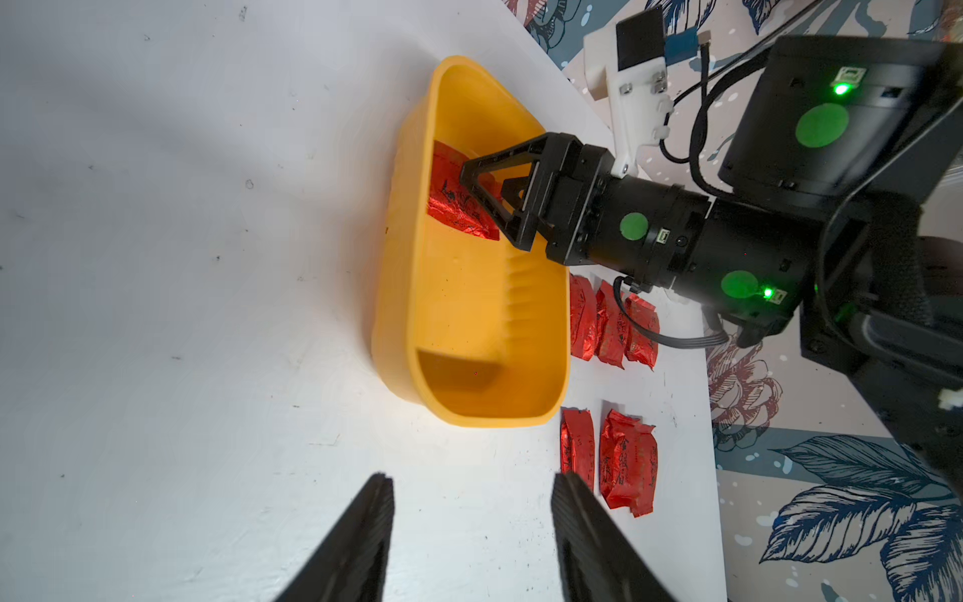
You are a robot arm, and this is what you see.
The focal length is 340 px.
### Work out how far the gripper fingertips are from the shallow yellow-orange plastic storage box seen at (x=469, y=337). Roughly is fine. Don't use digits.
twenty centimetres

